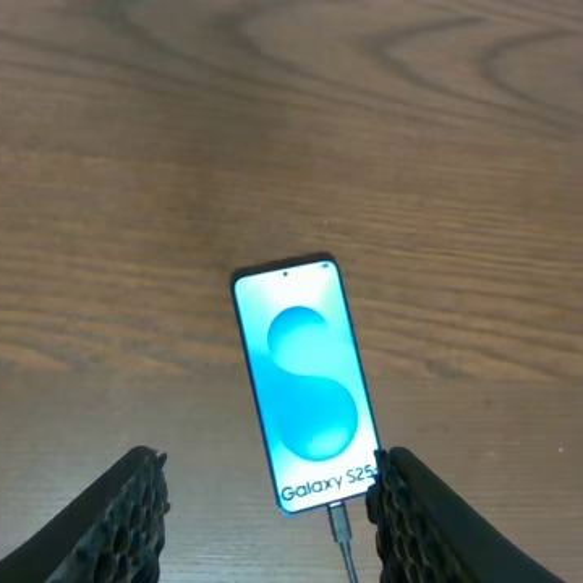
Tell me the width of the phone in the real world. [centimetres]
Around 7.4 cm.
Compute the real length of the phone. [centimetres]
Around 16.3 cm.
